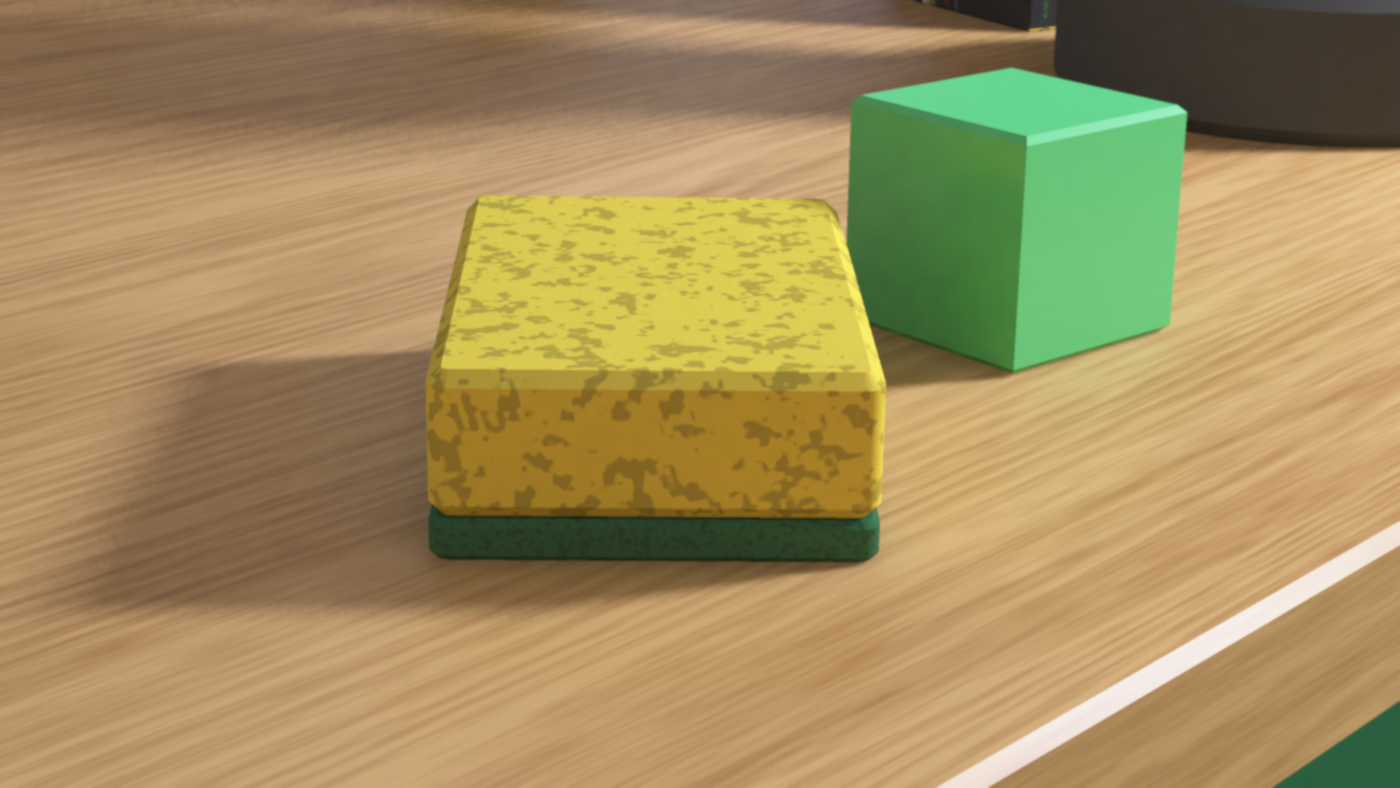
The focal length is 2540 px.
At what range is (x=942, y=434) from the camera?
0.39 meters

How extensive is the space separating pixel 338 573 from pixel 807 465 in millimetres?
63

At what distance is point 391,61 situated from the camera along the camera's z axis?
642 mm

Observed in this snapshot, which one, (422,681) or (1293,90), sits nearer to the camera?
(422,681)

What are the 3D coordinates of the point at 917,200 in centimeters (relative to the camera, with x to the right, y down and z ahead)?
(3.6, -3.2, 42.3)

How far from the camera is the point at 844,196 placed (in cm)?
52.3

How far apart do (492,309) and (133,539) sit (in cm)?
5.8

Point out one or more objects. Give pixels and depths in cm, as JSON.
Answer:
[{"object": "sponge", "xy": [654, 385], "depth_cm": 33.1}]

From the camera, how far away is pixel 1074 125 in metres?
0.41

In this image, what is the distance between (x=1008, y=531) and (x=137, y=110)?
0.994ft

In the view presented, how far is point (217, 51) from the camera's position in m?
0.65

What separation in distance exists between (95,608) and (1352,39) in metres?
0.34

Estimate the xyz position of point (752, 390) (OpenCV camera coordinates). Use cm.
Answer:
(0.7, 0.0, 33.1)

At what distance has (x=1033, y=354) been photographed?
0.42m

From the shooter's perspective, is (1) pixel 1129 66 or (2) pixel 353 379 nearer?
(2) pixel 353 379

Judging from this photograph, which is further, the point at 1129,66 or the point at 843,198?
the point at 1129,66

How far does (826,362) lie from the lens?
33.6cm

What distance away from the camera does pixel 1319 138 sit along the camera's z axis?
56.9 centimetres
